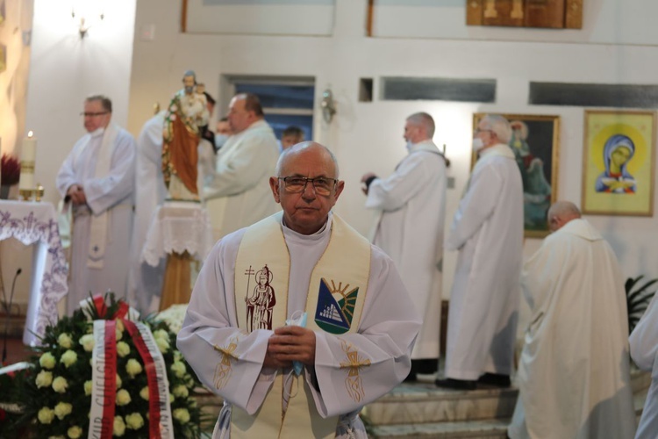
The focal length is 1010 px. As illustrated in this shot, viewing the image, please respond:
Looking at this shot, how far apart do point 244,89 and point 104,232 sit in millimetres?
4287

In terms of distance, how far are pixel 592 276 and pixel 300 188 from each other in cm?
418

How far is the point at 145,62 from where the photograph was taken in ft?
40.5

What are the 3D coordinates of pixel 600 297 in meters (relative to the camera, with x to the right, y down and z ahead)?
(1.98, 0.57, 7.35)

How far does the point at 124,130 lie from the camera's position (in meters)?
9.30

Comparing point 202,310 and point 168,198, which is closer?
point 202,310

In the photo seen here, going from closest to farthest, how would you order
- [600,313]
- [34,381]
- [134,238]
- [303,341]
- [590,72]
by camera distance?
[303,341]
[34,381]
[600,313]
[134,238]
[590,72]

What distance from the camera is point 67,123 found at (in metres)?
10.3

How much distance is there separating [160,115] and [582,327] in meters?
3.94

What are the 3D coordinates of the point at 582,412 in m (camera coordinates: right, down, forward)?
(1.83, 1.39, 7.28)

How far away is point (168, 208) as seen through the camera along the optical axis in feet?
27.0

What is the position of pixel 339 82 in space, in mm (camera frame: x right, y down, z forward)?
(121, -1648, 12117)

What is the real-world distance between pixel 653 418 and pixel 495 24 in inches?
297

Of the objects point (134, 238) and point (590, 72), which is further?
point (590, 72)

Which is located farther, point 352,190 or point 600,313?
point 352,190

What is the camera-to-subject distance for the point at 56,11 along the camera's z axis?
10344mm

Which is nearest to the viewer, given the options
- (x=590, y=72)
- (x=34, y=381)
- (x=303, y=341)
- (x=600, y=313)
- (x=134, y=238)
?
(x=303, y=341)

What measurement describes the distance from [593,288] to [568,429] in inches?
41.0

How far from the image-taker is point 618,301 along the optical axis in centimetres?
738

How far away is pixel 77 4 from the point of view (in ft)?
34.1

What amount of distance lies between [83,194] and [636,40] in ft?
21.8

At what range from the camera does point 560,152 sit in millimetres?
11797

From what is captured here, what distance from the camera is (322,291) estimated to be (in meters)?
3.88
